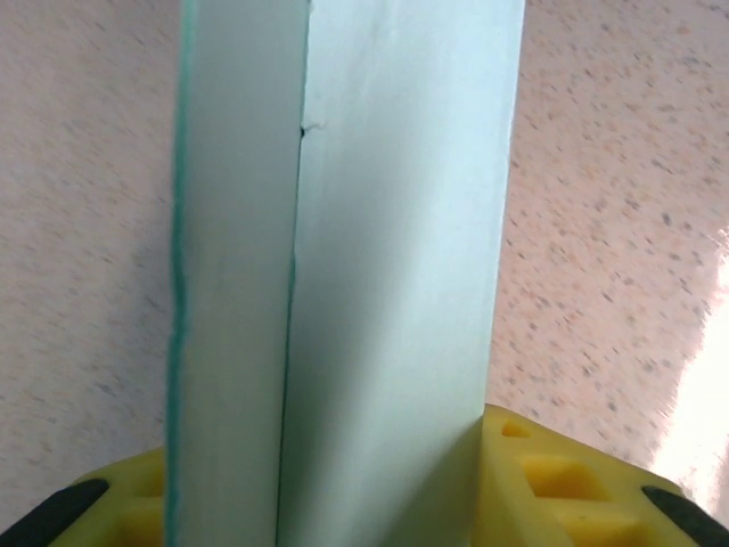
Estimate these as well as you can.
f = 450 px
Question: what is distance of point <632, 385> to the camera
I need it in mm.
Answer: 194 mm, roughly.

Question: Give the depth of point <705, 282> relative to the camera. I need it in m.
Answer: Roughly 0.194 m from the viewpoint.

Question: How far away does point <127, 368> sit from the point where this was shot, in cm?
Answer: Point <127, 368> sits about 24.8 cm away.

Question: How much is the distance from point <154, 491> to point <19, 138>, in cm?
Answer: Around 32.9 cm.

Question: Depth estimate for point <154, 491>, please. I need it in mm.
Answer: Close to 62 mm.

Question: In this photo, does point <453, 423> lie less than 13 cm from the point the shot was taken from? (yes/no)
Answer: yes

